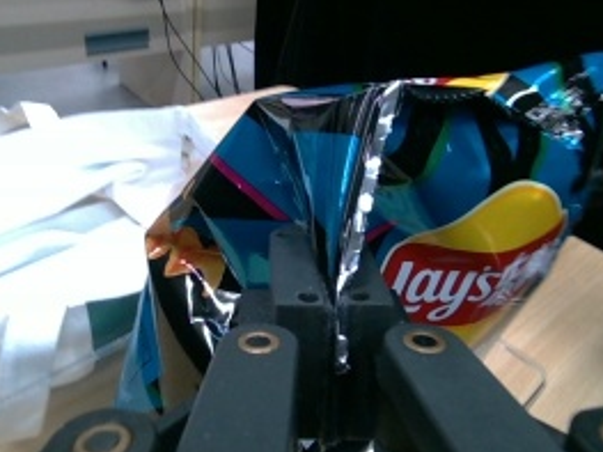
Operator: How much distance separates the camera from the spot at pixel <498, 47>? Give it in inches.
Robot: 50.2 inches
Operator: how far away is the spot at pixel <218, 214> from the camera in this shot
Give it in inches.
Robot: 5.4 inches
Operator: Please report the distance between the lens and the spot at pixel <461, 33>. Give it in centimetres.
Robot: 133.5 centimetres
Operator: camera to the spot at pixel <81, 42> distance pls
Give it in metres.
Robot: 1.450 metres
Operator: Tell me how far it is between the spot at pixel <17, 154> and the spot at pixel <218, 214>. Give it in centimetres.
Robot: 34.3 centimetres
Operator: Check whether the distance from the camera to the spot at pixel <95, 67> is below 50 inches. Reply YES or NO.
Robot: NO
